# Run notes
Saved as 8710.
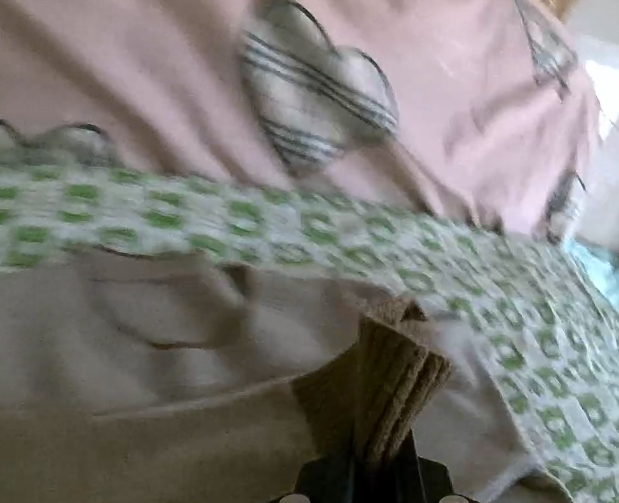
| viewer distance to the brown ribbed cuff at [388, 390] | 3.6 inches |
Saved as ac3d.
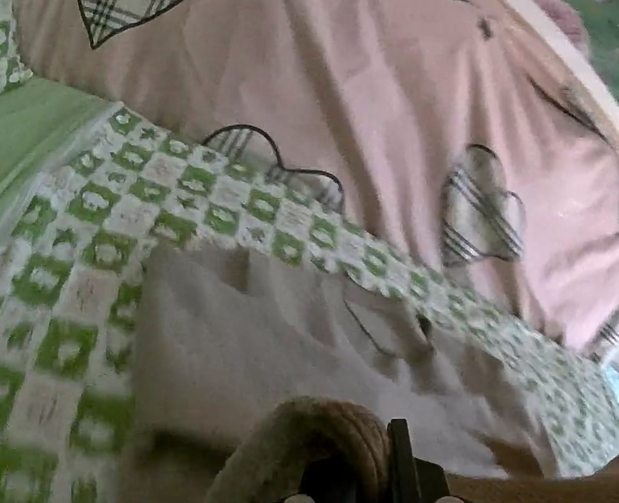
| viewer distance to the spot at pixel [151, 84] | 16.7 inches |
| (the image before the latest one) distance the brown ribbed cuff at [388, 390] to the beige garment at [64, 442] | 7.8 inches |
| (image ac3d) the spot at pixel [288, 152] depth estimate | 19.8 inches |
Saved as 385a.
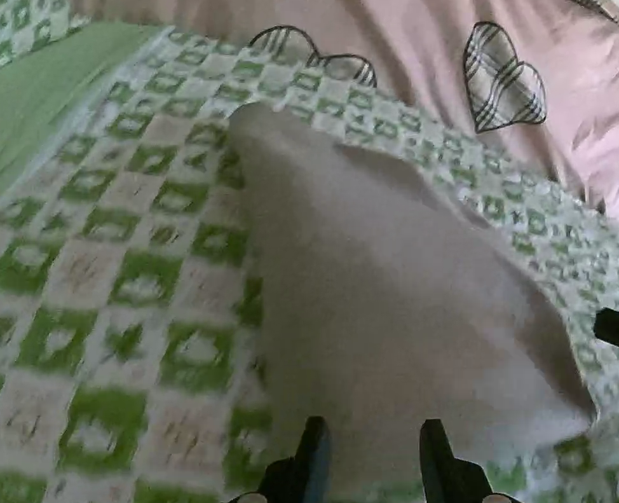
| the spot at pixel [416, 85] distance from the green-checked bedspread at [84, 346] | 23.5 inches |
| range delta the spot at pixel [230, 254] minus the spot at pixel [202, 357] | 2.8 inches |
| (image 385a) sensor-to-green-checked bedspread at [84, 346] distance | 7.3 inches |
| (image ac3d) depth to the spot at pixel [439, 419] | 14.3 inches |
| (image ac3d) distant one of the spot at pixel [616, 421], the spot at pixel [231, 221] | The spot at pixel [616, 421] |
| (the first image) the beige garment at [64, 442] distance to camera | 6.9 inches |
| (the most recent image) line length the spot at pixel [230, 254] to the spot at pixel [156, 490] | 6.7 inches |
